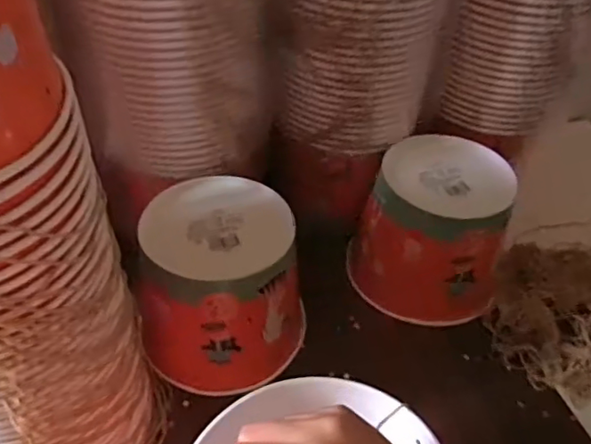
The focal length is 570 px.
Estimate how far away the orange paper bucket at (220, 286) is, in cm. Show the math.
Endpoints: (220, 176), (220, 396)
Physical size ≈ 19.8 cm
Size in pixels = 396 − 176 = 220 px
Depth = focal length × physical size ÷ size in pixels = 570 × 19.8 ÷ 220 = 51.3 cm
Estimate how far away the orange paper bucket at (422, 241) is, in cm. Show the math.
Endpoints: (453, 136), (408, 323)
Physical size ≈ 19.4 cm
Size in pixels = √((453 − 408)² + (323 − 136)²) = 192 px
Depth = focal length × physical size ÷ size in pixels = 570 × 19.4 ÷ 192 = 57.6 cm
